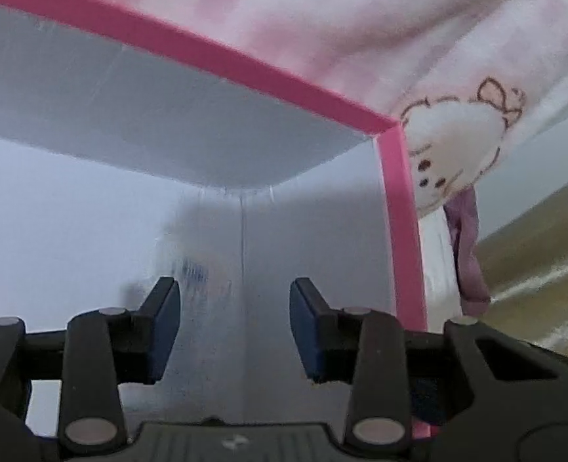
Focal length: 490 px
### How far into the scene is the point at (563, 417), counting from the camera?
Around 6 cm

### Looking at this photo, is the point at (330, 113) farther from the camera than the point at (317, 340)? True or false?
True

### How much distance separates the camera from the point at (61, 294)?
Around 19 cm

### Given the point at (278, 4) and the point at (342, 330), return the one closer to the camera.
The point at (342, 330)

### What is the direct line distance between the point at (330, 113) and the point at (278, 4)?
Around 4 cm

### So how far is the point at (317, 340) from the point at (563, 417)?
Around 6 cm

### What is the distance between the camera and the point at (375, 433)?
Around 7 cm

